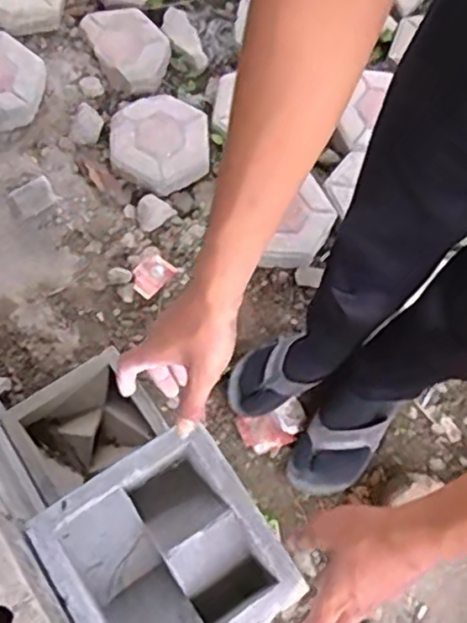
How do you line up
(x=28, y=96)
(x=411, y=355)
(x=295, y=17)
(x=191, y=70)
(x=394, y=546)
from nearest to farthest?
(x=295, y=17)
(x=394, y=546)
(x=411, y=355)
(x=28, y=96)
(x=191, y=70)

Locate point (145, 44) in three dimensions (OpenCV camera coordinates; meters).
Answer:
(-0.189, -0.574, 1.398)

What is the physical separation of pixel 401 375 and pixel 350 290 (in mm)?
165

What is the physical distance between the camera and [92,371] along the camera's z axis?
1.01 metres

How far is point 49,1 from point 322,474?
1.16 meters

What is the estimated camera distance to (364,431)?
1.13 meters

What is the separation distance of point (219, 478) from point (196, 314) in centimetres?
22.0

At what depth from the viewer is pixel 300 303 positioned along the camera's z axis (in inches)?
50.71

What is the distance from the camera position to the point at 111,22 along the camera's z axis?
1424 mm

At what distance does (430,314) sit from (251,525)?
430 millimetres

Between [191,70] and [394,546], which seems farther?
[191,70]

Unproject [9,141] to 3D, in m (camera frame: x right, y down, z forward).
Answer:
(-0.456, -0.346, 1.311)

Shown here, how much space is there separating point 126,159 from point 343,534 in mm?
970

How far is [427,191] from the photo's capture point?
2.387 ft

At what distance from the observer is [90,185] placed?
4.296 feet

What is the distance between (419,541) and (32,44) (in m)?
1.30

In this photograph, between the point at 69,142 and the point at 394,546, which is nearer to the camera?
the point at 394,546

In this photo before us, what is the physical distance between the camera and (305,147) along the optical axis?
43.9 centimetres

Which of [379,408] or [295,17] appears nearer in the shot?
[295,17]

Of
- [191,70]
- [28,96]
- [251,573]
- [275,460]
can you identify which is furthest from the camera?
[191,70]

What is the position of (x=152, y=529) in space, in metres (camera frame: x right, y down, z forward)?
(-0.081, 0.218, 0.657)

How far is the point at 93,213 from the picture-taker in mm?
1303

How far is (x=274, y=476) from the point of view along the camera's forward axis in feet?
3.78
